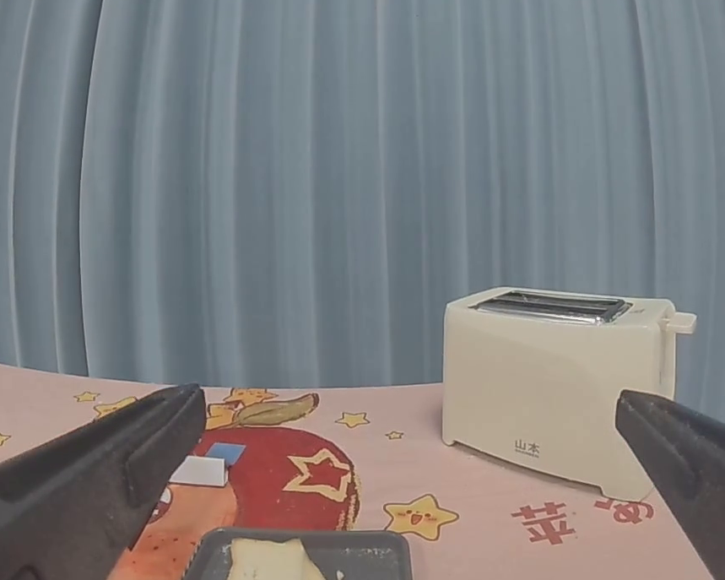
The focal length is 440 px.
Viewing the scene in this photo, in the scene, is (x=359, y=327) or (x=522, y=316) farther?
(x=359, y=327)

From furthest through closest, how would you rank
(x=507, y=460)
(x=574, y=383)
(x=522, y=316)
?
(x=507, y=460) → (x=522, y=316) → (x=574, y=383)

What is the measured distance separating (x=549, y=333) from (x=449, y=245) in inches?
29.43

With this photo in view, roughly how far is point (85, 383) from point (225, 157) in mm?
653

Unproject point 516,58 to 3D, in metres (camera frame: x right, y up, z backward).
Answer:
(0.402, 0.598, -0.997)

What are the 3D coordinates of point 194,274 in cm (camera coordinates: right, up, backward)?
(-44.9, 2.9, -116.2)

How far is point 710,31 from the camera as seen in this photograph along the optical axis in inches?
36.89

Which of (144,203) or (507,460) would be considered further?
(144,203)

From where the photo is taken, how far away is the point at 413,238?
110.7cm

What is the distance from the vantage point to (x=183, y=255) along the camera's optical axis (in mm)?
1139

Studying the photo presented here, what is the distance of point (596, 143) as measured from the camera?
1.03 meters

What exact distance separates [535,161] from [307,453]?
90.8 cm

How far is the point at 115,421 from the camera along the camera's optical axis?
82 millimetres

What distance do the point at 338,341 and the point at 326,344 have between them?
0.104 feet

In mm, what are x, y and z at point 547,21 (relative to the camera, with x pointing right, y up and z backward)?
(497, 711, -967)

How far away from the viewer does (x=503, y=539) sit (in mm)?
329

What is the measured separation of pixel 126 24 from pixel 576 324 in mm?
1295

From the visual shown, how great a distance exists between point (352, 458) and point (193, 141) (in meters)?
0.95

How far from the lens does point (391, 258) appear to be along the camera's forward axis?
110.5 centimetres

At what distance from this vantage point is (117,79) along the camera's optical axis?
102.8 centimetres

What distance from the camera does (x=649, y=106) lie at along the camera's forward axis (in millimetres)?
998

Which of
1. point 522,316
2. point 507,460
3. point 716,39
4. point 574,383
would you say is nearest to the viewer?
point 574,383

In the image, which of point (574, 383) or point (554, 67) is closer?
point (574, 383)
